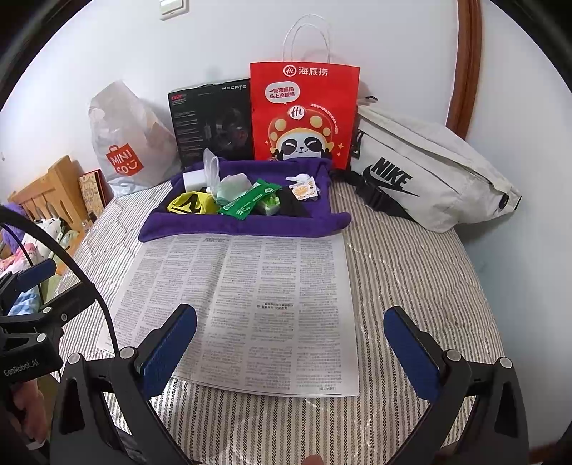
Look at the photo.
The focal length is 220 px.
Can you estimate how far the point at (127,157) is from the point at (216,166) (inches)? 10.8 in
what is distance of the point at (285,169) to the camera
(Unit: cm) 49.8 cm
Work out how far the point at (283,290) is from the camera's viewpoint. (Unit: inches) 12.0 in
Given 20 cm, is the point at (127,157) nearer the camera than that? no
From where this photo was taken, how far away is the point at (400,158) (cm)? 37.6 cm
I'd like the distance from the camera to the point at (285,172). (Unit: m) 0.501 m
